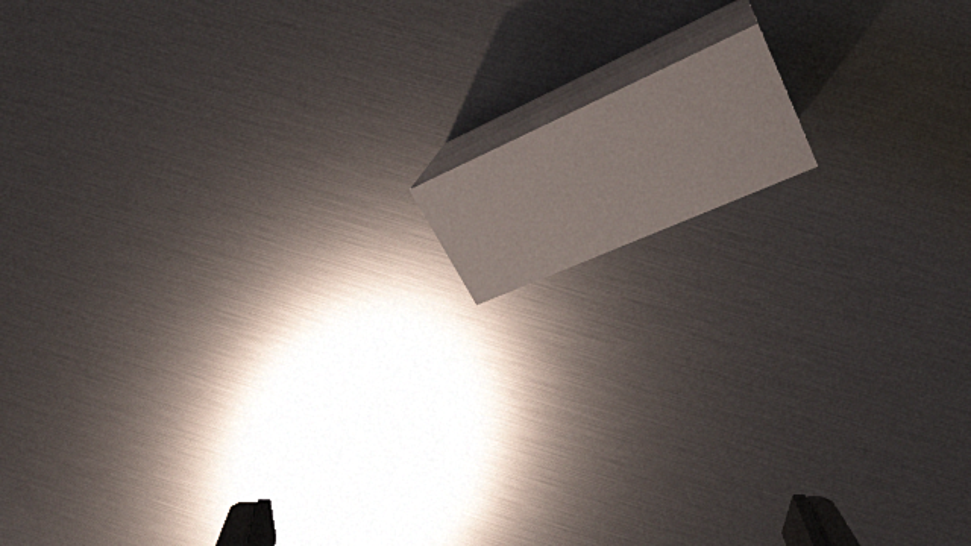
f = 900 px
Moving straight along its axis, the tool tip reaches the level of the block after 8.1 centimetres.
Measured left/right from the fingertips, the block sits 2.2 centimetres right.
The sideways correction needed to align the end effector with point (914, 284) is 9.6 centimetres right.
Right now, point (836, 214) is 12.6 centimetres from the gripper tips.
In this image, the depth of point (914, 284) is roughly 21.0 centimetres.
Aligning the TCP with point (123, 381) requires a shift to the left.
